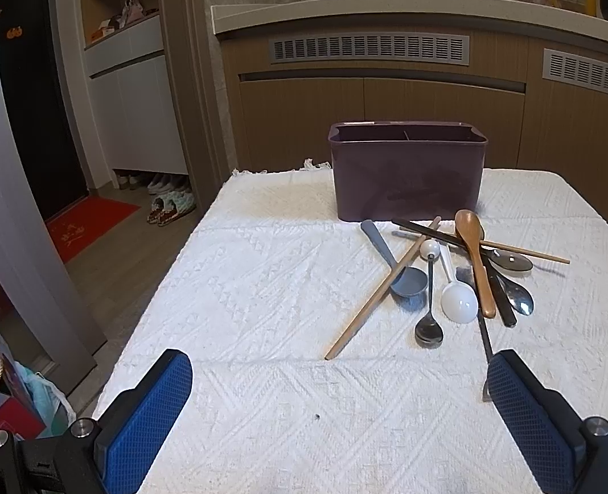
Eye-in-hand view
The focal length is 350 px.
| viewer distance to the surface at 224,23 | 0.97 metres |
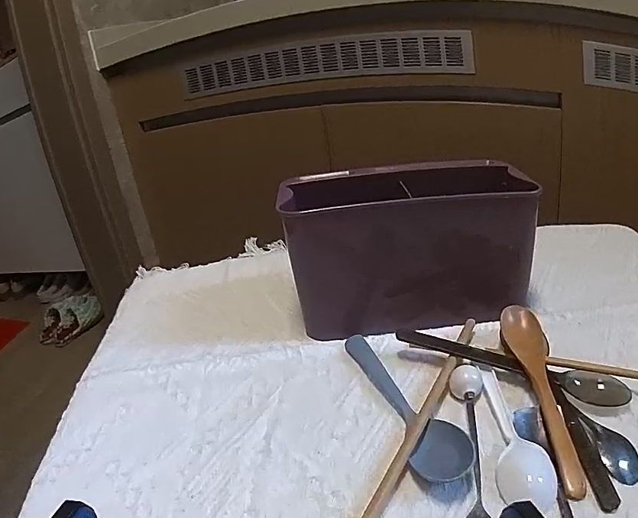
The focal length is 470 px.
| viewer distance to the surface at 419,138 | 0.86 metres |
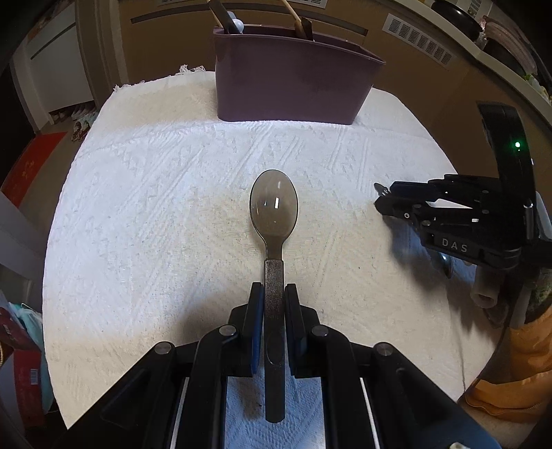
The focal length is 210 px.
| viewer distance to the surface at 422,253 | 0.18 metres |
